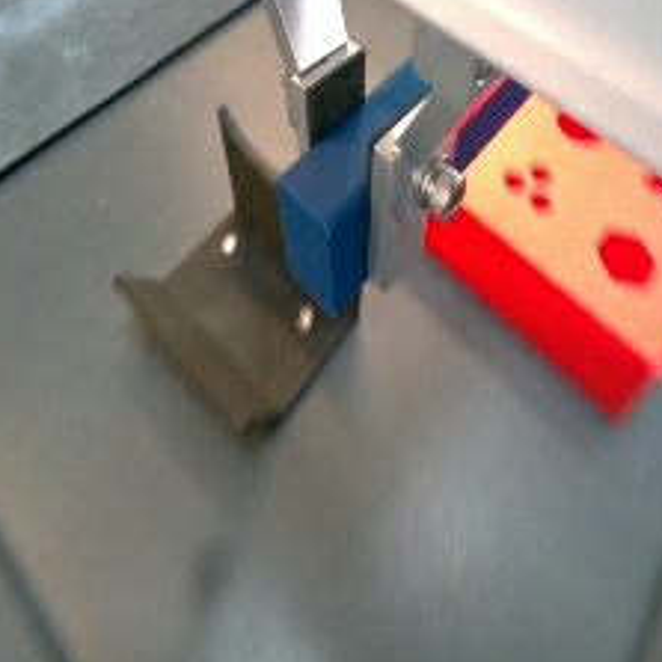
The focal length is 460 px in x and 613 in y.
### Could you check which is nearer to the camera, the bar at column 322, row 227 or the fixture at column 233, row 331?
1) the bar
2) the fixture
1

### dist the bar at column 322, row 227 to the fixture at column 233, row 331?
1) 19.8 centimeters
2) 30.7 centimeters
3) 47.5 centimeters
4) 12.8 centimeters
1

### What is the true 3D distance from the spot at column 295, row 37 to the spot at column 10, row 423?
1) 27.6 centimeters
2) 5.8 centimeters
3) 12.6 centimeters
1

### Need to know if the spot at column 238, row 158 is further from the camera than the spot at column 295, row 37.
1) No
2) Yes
2

